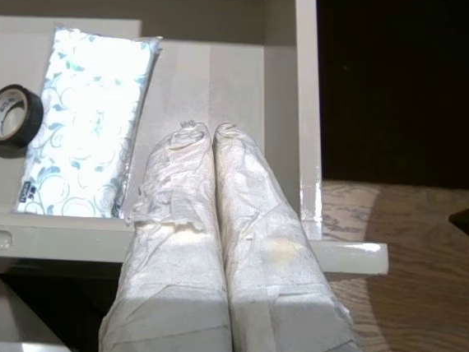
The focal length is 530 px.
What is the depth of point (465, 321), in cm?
86.0
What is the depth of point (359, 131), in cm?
93.4
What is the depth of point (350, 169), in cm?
91.7
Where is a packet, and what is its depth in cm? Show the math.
Position in the image: (88, 122)
Endpoints: (44, 116), (135, 137)
Span in pixels = sqrt((135 - 44)**2 + (137 - 116)**2) = 93 px
Physical span ~ 9.0 cm
Depth = focal length * physical span / span in pixels = 530 * 9.0 / 93 = 51.3 cm
